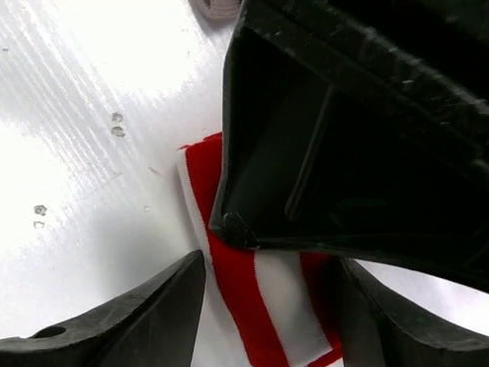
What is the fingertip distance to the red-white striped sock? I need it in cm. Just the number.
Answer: 2.5
